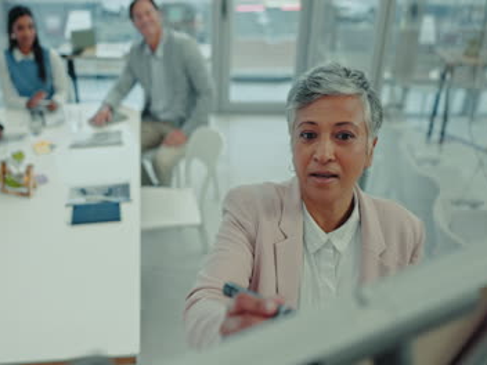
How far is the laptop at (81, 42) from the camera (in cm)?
460.2
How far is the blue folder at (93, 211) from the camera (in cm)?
198.8
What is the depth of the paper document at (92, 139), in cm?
277.1
